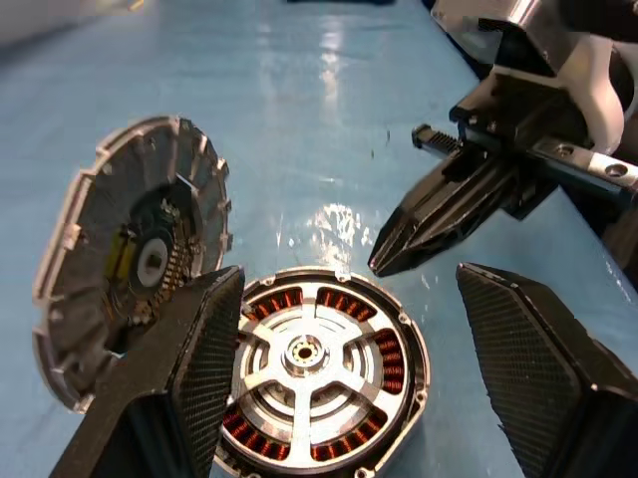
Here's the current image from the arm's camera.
- distance from the lid near [131, 253] to the spot at pixel [258, 375] (centimetres): 7.0
- less depth (the spot at pixel [258, 375] vs the lid near [131, 253]): lid near [131, 253]
- spatial distance the spot at pixel [268, 323] to the spot at pixel [357, 443] (centimetres): 6.1
